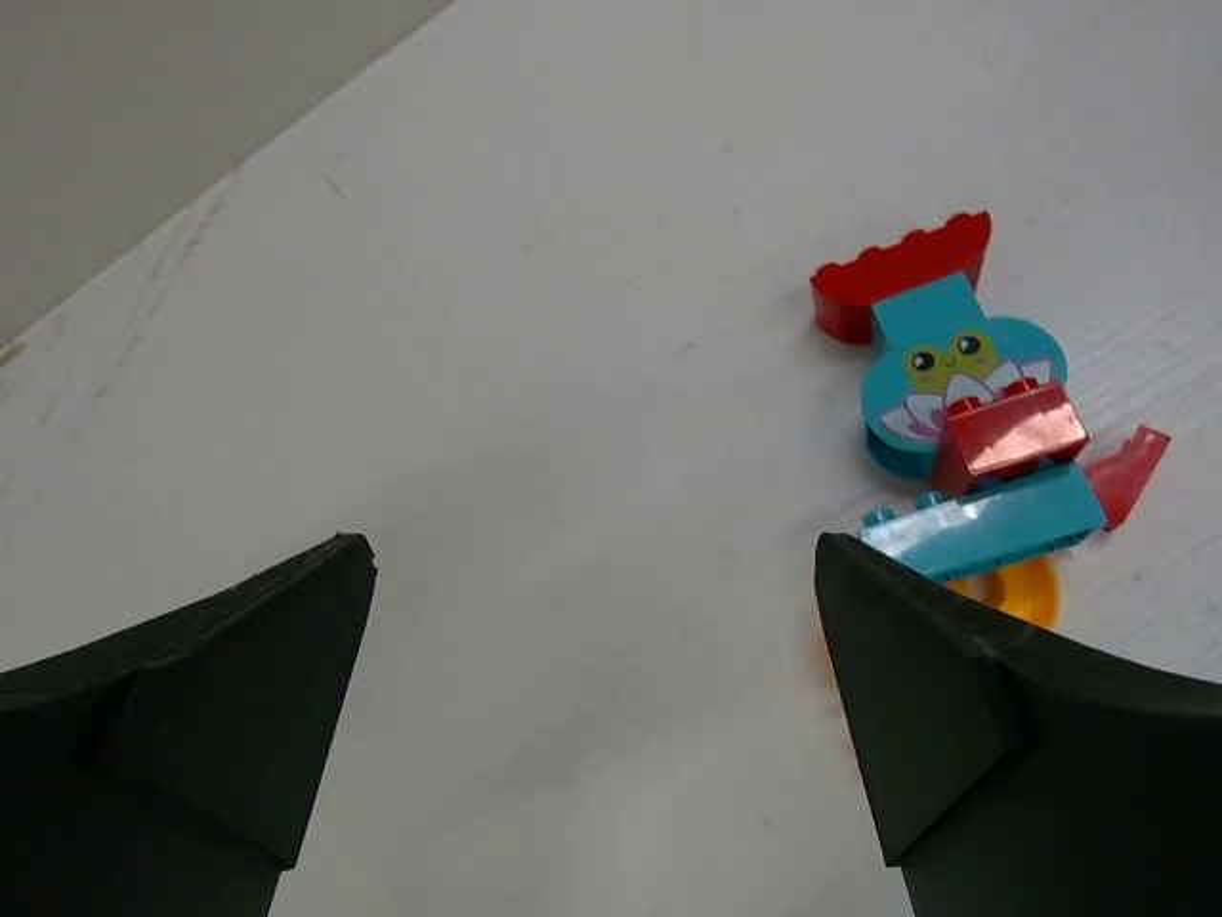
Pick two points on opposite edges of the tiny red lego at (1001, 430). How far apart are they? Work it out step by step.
Physical size ≈ 2.1 cm
Edge pixels: (993, 401), (1015, 476)
Apparent size = √((1015 - 993)² + (476 - 401)²) = 78 px
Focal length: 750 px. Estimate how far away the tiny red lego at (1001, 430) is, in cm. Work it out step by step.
Depth = focal length × physical size / apparent size = 750 × 2.1 / 78 = 20.2 cm
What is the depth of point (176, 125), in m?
0.39
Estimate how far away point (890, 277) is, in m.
0.26
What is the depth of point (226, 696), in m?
0.10
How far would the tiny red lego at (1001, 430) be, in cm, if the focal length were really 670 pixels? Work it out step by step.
Depth = focal length × physical size / apparent size = 670 × 2.1 / 78 = 18.0 cm
